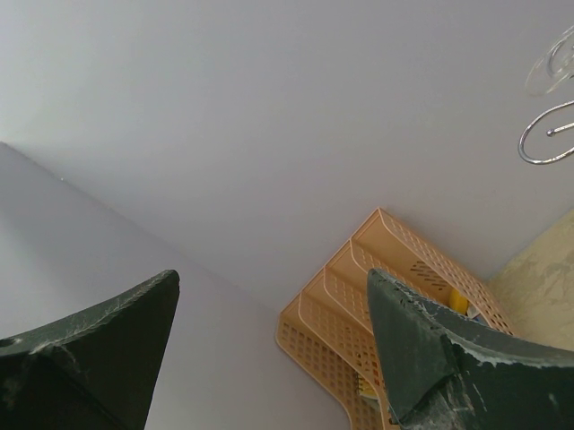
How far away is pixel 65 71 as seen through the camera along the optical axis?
0.582 metres

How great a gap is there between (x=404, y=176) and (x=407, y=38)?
22.1 centimetres

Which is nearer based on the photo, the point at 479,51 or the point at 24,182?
the point at 479,51

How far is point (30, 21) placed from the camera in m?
0.551

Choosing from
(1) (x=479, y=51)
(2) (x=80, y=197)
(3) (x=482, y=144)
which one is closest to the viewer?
(1) (x=479, y=51)

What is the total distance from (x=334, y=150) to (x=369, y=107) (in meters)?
0.092

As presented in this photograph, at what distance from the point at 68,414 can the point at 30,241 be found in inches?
22.98

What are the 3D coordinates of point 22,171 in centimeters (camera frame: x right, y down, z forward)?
(-48.8, -8.5, 62.6)

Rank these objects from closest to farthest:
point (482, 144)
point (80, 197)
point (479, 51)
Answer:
point (479, 51) → point (482, 144) → point (80, 197)

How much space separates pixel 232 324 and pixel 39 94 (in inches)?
21.20

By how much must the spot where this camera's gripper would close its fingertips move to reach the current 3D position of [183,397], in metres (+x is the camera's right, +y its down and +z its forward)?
(-0.149, 0.236, 0.356)

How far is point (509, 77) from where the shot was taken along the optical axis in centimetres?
54.3

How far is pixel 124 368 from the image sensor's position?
0.099 m

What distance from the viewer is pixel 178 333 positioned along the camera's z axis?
22.71 inches

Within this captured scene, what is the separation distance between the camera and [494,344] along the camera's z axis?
0.230ft

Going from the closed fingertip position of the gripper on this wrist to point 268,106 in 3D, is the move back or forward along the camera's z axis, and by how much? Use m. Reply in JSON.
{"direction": "forward", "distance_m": 0.437}

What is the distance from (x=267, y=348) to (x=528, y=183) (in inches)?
22.25

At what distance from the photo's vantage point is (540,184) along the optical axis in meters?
0.606

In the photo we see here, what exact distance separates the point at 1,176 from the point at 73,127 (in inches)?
5.59

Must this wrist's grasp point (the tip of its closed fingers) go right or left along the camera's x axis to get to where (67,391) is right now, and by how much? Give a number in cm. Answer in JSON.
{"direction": "left", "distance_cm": 4.0}

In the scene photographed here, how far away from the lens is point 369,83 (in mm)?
563

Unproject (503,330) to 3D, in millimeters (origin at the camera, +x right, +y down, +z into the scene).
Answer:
(329, 174, 536)

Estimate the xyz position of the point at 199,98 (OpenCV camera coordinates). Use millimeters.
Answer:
(-155, -201, 587)

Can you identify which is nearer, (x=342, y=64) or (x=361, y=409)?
(x=342, y=64)

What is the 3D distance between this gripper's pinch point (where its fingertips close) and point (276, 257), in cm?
56.8

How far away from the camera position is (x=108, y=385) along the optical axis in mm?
90
